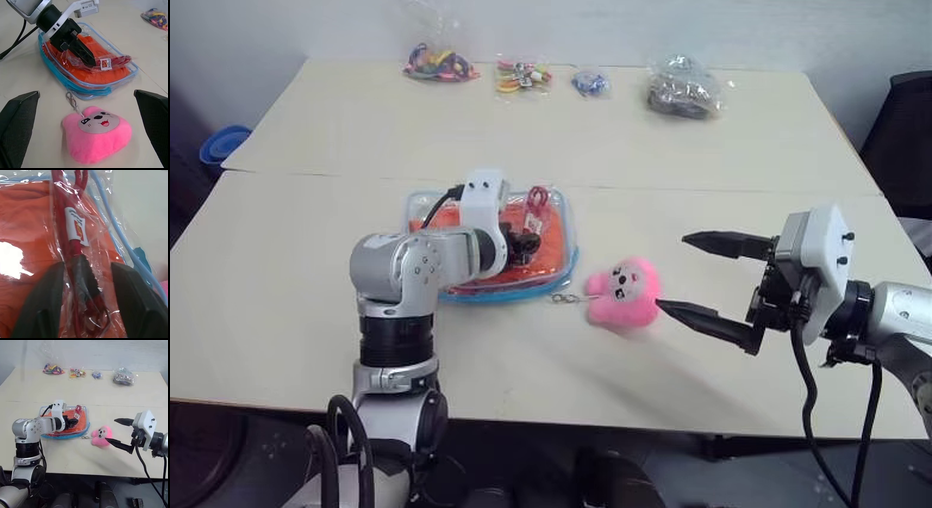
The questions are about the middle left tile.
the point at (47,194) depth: 121 mm
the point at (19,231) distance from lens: 98 mm
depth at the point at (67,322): 93 mm
